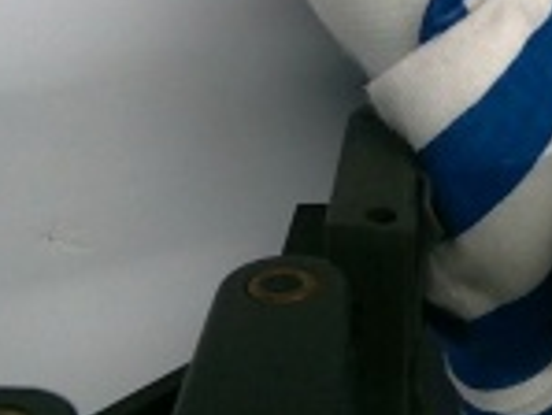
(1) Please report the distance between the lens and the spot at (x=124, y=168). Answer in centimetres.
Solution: 11.8cm
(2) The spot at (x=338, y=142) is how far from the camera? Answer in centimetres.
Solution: 12.8cm
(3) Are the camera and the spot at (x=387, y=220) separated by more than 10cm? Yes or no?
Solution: no
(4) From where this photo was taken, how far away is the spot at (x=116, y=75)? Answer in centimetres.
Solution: 11.8cm
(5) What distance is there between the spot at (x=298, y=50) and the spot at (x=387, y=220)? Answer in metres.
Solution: 0.057m
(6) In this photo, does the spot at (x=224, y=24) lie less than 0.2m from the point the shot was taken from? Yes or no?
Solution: yes
